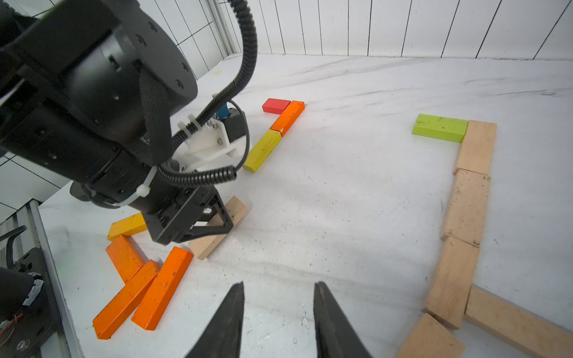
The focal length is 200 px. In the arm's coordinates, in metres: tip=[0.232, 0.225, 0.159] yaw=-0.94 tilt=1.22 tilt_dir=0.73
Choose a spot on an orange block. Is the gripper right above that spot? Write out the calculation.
Orange block: at (150, 311)
Where the gripper would land: (316, 336)
Error right in the picture ≈ -0.194 m
Error up in the picture ≈ 0.024 m
Picture right, in the arm's axes = (cos(yaw), sin(yaw)) = (cos(-0.94), sin(-0.94)) = (0.590, -0.808)
Picture up, in the arm's axes = (-sin(yaw), cos(yaw)) = (0.808, 0.590)
Move = error right · picture right + error up · picture up = -0.194 · (0.590, -0.808) + 0.024 · (0.808, 0.590) = (-0.095, 0.171) m
Target = tip + move = (0.232, 0.225) + (-0.095, 0.171) = (0.137, 0.396) m
Length of the move = √((-0.095)² + 0.171²) = 0.196 m
Lined up (within 0.02 m)? 0.196 ≥ 0.02, so no
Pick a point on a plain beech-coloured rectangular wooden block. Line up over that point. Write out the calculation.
Plain beech-coloured rectangular wooden block: at (464, 219)
Where the gripper would land: (316, 336)
Error right in the picture ≈ 0.168 m
Error up in the picture ≈ 0.087 m
Picture right, in the arm's axes = (cos(yaw), sin(yaw)) = (cos(-0.94), sin(-0.94)) = (0.590, -0.808)
Picture up, in the arm's axes = (-sin(yaw), cos(yaw)) = (0.808, 0.590)
Move = error right · picture right + error up · picture up = 0.168 · (0.590, -0.808) + 0.087 · (0.808, 0.590) = (0.169, -0.084) m
Target = tip + move = (0.232, 0.225) + (0.169, -0.084) = (0.401, 0.141) m
Length of the move = √(0.169² + (-0.084)²) = 0.189 m
Lined up already (within 0.02 m)? 0.189 ≥ 0.02, so no
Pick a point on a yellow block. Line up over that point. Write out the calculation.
Yellow block: at (269, 140)
Where the gripper would land: (316, 336)
Error right in the picture ≈ -0.050 m
Error up in the picture ≈ 0.268 m
Picture right, in the arm's axes = (cos(yaw), sin(yaw)) = (cos(-0.94), sin(-0.94)) = (0.590, -0.808)
Picture up, in the arm's axes = (-sin(yaw), cos(yaw)) = (0.808, 0.590)
Move = error right · picture right + error up · picture up = -0.050 · (0.590, -0.808) + 0.268 · (0.808, 0.590) = (0.187, 0.199) m
Target = tip + move = (0.232, 0.225) + (0.187, 0.199) = (0.419, 0.424) m
Length of the move = √(0.187² + 0.199²) = 0.273 m
Lined up already (within 0.02 m)? 0.273 ≥ 0.02, so no
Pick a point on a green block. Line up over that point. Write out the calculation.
Green block: at (444, 128)
Where the gripper would land: (316, 336)
Error right in the picture ≈ 0.210 m
Error up in the picture ≈ 0.216 m
Picture right, in the arm's axes = (cos(yaw), sin(yaw)) = (cos(-0.94), sin(-0.94)) = (0.590, -0.808)
Picture up, in the arm's axes = (-sin(yaw), cos(yaw)) = (0.808, 0.590)
Move = error right · picture right + error up · picture up = 0.210 · (0.590, -0.808) + 0.216 · (0.808, 0.590) = (0.298, -0.042) m
Target = tip + move = (0.232, 0.225) + (0.298, -0.042) = (0.530, 0.183) m
Length of the move = √(0.298² + (-0.042)²) = 0.301 m
Lined up already (within 0.02 m)? 0.301 ≥ 0.02, so no
